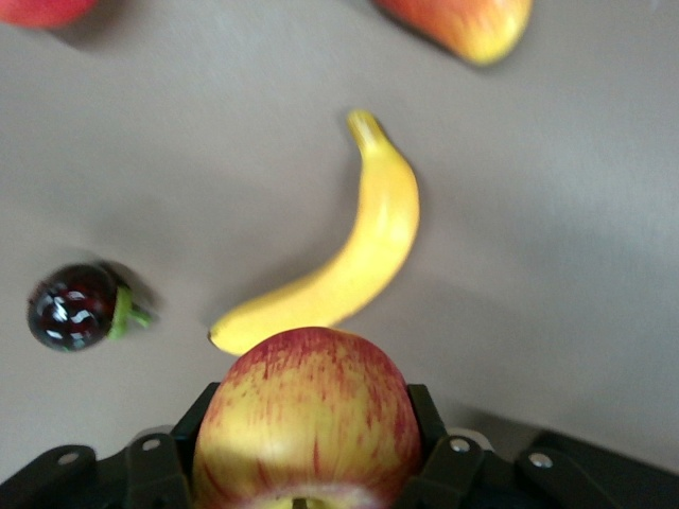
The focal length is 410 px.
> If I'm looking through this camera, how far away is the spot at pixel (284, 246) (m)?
0.293m
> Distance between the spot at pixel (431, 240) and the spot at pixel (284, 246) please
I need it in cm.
10.3cm
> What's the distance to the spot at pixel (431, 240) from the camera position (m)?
0.283m
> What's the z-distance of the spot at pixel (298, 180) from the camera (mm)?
277mm
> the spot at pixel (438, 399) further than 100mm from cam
Yes
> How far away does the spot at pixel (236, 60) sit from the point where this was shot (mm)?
256mm
